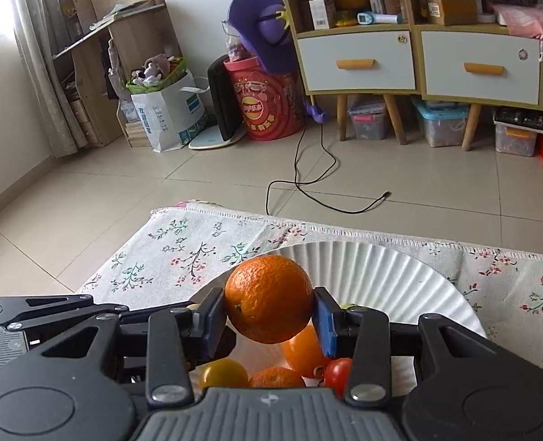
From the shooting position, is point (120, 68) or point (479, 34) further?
point (120, 68)

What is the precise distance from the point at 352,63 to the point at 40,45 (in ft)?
6.212

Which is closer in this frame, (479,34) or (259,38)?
(479,34)

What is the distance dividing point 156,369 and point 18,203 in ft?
7.234

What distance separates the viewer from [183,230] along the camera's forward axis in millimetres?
385

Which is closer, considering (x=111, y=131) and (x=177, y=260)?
(x=177, y=260)

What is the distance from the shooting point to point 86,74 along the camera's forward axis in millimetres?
1704

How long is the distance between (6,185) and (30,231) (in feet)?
2.446

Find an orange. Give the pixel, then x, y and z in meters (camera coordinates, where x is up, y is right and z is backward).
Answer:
[269,299], at (-0.028, -0.001, -0.119)

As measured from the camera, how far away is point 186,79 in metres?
1.390

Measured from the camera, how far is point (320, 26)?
916mm

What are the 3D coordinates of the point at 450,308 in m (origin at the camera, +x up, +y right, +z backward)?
(-0.053, 0.108, -0.178)

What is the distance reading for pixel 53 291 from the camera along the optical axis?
0.902 m

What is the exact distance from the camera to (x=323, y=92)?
1.042m

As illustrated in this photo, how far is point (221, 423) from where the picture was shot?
4.9 cm

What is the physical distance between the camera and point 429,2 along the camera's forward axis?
28.29 inches

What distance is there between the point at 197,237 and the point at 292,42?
0.947 metres

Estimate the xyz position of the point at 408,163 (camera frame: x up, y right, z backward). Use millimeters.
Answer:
(173, 423, -966)
